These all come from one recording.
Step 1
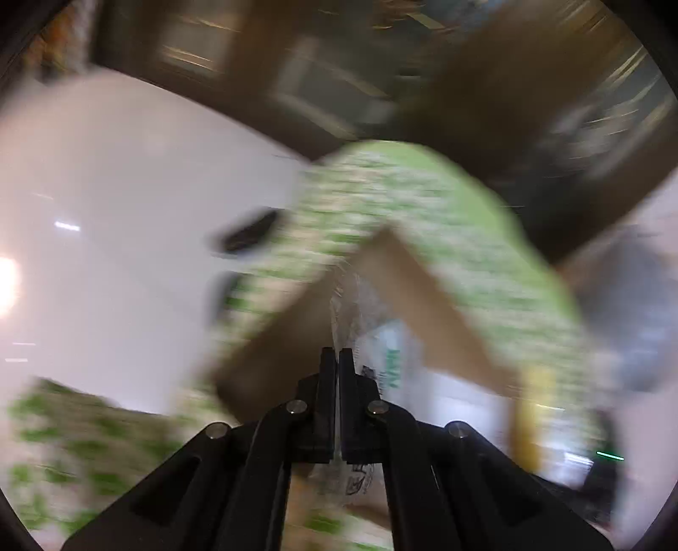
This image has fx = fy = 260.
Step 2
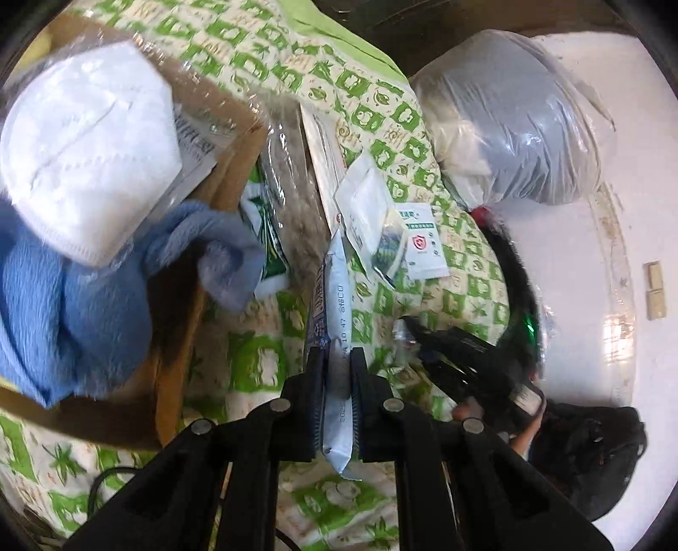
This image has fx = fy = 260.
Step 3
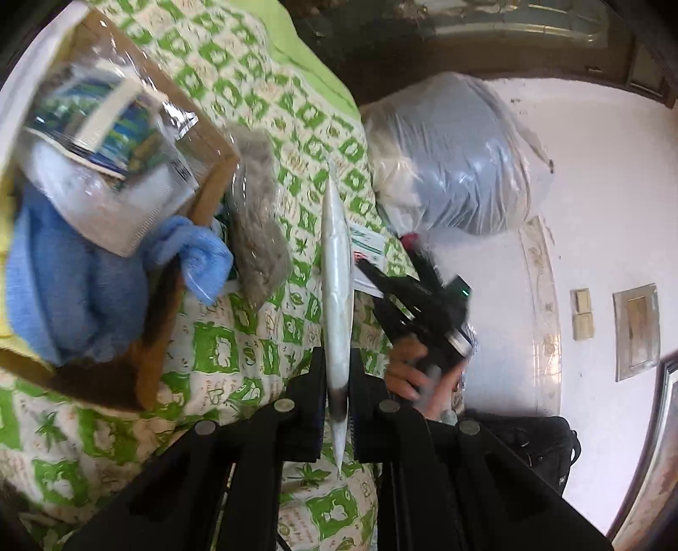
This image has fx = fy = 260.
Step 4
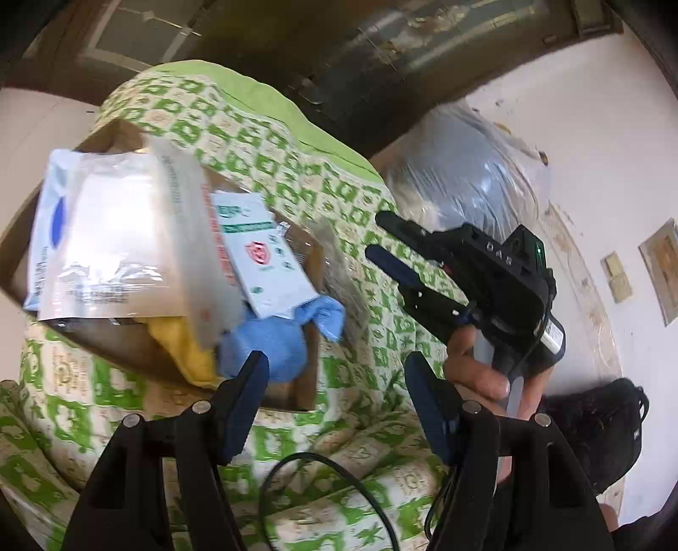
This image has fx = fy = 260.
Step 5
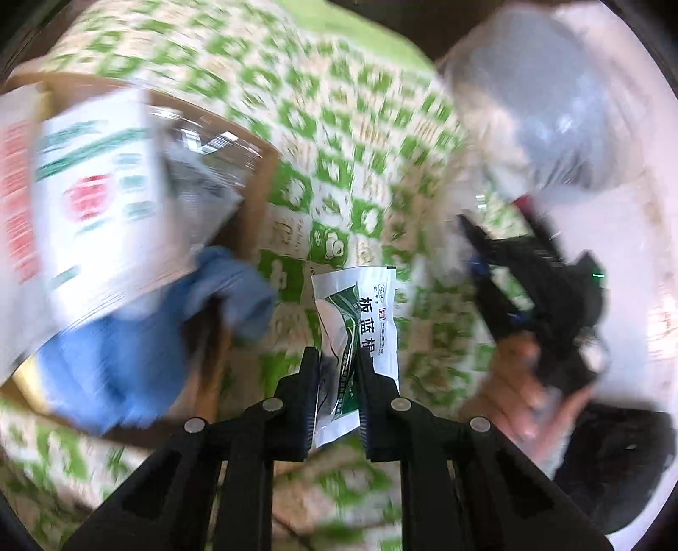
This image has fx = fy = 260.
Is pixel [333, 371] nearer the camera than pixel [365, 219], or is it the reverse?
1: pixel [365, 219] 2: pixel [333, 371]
2

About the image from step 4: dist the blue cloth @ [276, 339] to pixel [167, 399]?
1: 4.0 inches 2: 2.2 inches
1

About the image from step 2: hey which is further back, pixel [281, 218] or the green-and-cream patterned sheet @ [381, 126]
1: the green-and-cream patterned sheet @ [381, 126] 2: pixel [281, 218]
1

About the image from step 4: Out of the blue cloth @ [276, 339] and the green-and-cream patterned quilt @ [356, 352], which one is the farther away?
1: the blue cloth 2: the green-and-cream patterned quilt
2

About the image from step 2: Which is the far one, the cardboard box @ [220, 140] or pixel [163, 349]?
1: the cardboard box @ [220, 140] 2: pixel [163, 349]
1

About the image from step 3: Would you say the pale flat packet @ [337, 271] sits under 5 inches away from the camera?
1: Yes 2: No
1

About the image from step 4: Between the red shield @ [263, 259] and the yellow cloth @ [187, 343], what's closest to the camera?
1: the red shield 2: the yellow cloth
2

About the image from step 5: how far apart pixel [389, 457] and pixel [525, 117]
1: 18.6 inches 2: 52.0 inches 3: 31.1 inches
1

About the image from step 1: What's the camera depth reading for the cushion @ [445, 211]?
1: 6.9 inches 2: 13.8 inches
2

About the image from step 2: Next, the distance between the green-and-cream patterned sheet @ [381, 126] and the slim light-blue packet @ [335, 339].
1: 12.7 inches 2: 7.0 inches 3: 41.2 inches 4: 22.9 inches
1

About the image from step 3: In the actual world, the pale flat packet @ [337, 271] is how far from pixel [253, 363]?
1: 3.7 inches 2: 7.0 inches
2

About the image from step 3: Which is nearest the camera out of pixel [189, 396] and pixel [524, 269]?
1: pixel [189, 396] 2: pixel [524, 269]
1

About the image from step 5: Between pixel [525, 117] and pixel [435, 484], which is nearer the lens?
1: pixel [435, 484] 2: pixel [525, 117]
1

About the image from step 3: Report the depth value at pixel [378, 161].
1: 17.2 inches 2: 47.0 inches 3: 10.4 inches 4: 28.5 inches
1

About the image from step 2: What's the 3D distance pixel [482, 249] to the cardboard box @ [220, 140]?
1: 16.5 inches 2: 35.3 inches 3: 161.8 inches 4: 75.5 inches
1

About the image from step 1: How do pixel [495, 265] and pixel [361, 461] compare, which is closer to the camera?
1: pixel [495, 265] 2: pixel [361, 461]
2

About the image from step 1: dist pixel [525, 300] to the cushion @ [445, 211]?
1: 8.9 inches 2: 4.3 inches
1

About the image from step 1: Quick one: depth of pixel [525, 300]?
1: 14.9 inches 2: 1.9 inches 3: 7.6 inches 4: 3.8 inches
1

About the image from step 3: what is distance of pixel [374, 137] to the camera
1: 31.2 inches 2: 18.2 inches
2

